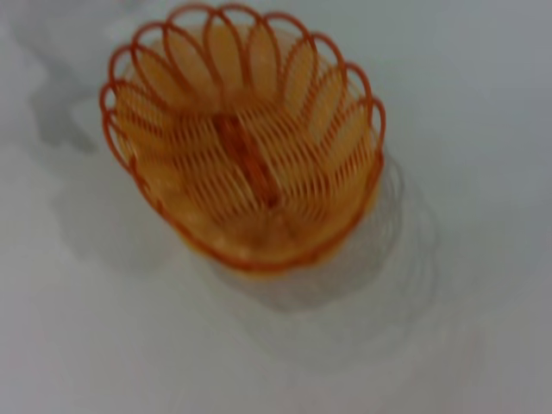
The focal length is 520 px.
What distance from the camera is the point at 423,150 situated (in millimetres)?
336

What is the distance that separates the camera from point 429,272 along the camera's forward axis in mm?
287

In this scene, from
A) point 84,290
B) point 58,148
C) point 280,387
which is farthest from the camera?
point 58,148

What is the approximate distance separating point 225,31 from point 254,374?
0.700 ft

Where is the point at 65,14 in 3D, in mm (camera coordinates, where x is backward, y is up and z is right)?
(-430, 158, -176)

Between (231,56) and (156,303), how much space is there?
164 millimetres

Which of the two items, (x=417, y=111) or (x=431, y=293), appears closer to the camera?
(x=431, y=293)

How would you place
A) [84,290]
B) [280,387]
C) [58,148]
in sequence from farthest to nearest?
[58,148], [84,290], [280,387]

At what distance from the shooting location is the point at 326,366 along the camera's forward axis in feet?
0.85

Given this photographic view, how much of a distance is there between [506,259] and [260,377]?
0.15 meters

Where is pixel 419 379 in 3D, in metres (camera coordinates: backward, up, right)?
(-0.254, -0.082, 0.066)

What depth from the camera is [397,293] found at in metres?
0.28

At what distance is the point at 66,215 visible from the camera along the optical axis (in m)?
0.32

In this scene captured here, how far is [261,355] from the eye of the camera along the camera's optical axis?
0.863 ft

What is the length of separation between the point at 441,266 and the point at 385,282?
0.03m

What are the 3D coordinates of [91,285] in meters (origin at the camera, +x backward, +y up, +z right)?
(-0.290, -0.042, -0.105)

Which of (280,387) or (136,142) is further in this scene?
(136,142)

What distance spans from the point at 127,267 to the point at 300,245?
101 millimetres

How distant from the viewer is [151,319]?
27.6 centimetres

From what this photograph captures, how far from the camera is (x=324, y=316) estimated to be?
0.27m

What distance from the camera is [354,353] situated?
262mm

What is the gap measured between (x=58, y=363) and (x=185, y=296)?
69mm

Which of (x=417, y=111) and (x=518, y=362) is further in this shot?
(x=417, y=111)
